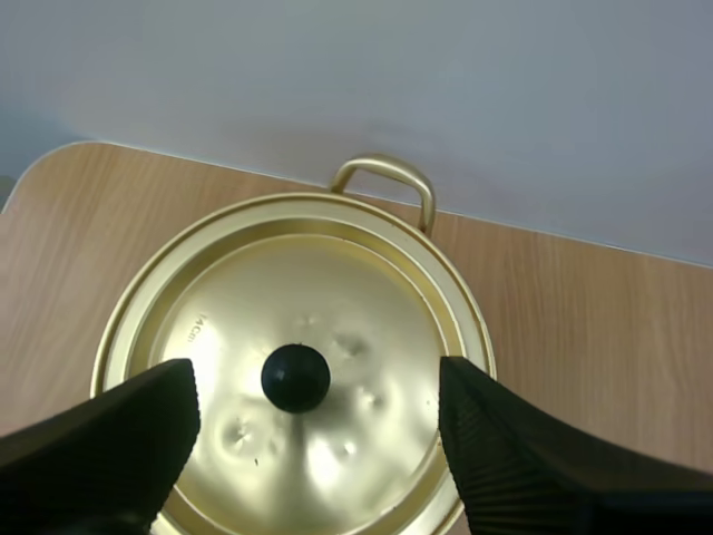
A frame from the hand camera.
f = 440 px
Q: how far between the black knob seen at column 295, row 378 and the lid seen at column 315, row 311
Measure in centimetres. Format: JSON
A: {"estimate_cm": 3.7}
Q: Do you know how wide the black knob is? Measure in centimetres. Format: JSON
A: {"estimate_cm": 2.8}
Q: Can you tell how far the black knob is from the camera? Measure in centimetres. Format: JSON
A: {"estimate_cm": 16.6}
